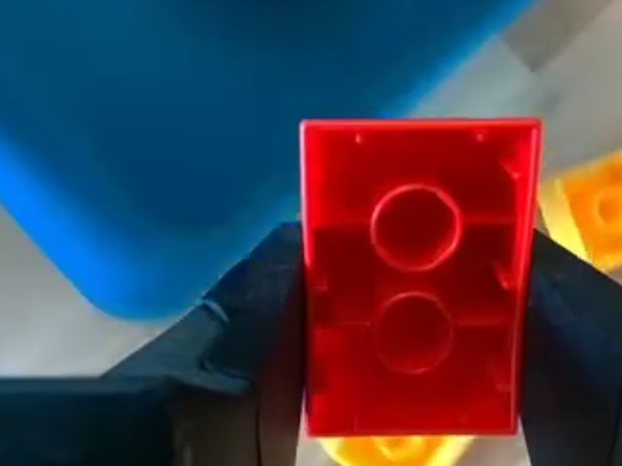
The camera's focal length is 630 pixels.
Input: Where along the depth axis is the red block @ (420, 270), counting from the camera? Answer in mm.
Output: It's roughly 86 mm from the lens.
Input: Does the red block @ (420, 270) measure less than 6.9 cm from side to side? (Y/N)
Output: Y
